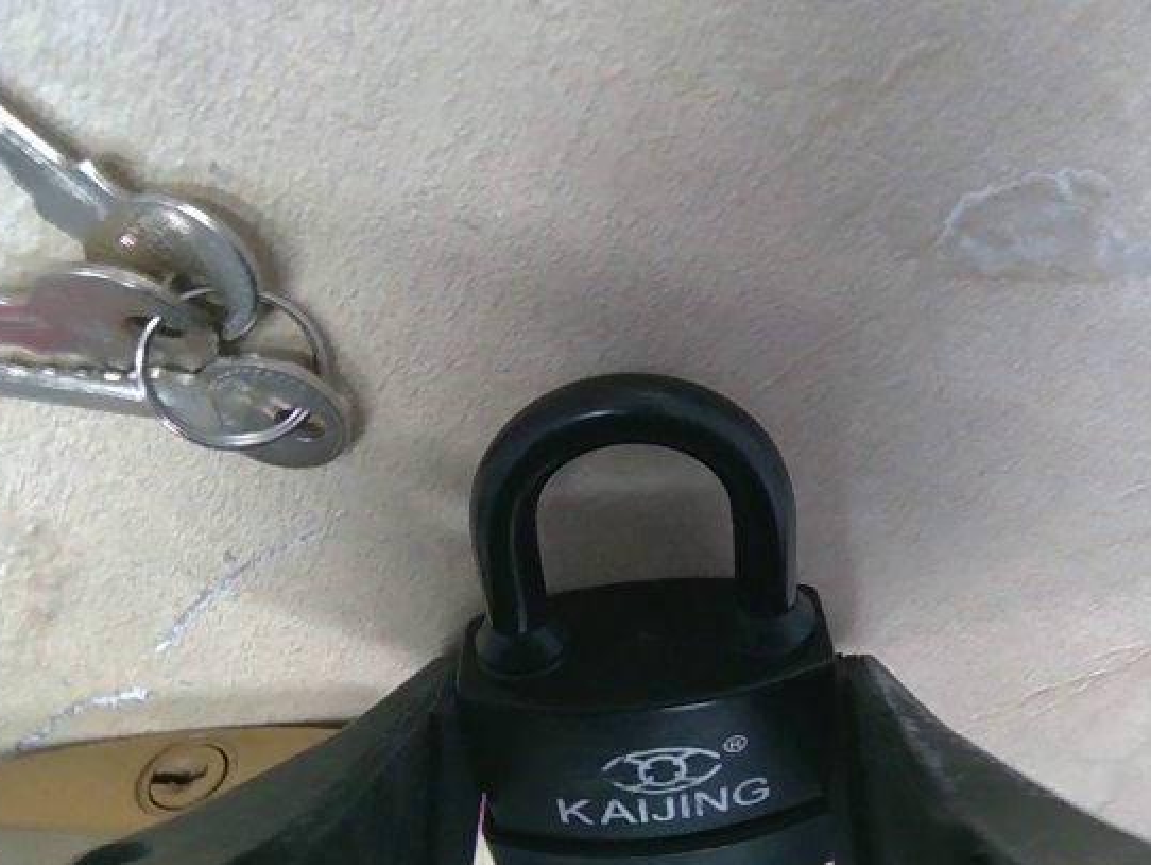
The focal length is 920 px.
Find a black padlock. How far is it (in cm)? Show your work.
Pixel: (644, 685)
Endpoints: (466, 641), (829, 641)
Span in the image = 829 - 466 = 363 px
True span ≈ 5.1 cm
Distance from the camera = focal length × true span / span in the image = 920 × 5.1 / 363 = 12.9 cm
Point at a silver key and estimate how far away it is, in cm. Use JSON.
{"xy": [77, 387], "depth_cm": 10.6}
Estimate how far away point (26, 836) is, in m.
0.138
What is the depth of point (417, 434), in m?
0.118
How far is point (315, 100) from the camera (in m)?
0.091
